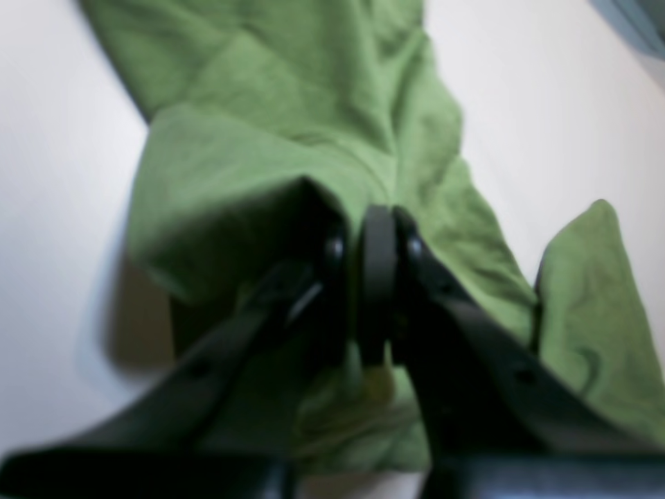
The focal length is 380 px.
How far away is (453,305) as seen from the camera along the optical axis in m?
0.078

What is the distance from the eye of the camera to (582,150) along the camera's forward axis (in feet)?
1.226

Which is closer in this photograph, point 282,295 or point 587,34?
point 282,295

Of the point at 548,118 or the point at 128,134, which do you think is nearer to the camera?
the point at 128,134

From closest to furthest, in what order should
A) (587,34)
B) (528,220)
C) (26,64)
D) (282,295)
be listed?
(282,295), (26,64), (528,220), (587,34)

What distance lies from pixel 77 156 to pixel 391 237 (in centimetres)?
15.6

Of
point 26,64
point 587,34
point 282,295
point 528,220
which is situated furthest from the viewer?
point 587,34

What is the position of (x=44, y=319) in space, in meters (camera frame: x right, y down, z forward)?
(-0.118, 0.029, 0.162)

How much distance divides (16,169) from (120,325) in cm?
7.8

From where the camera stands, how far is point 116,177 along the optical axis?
0.598 feet

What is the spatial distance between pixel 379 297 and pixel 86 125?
0.165m

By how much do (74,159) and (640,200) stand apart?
534mm

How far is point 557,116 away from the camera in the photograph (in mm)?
363

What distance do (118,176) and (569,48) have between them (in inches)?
18.36

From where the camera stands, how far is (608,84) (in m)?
0.432

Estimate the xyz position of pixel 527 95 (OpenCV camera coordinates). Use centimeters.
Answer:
(18.6, -14.7, 34.6)

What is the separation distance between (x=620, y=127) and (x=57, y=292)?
0.553 metres

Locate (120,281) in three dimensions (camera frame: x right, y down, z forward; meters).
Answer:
(-0.094, 0.015, 0.176)

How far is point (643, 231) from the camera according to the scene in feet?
1.328

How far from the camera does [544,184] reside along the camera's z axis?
0.331 m

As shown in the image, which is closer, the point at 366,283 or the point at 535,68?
the point at 366,283

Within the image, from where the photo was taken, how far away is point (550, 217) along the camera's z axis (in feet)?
1.053

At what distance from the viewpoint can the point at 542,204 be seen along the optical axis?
0.321m
